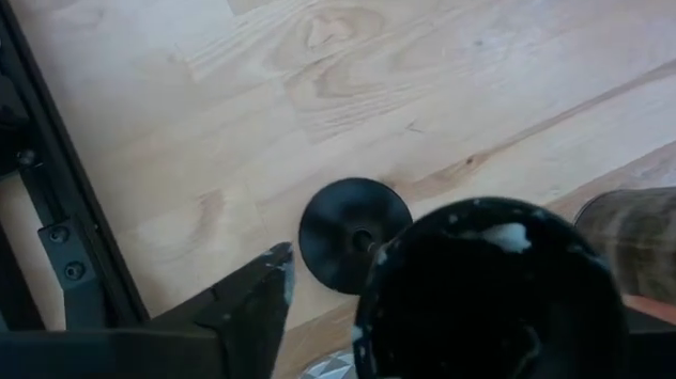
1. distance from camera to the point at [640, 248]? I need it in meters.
0.165
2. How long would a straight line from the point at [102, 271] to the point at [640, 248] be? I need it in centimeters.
28.0
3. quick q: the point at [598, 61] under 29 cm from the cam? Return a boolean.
true
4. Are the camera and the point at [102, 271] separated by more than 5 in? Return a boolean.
true
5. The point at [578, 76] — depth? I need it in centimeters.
22.0
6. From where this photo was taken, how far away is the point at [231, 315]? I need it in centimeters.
6.3
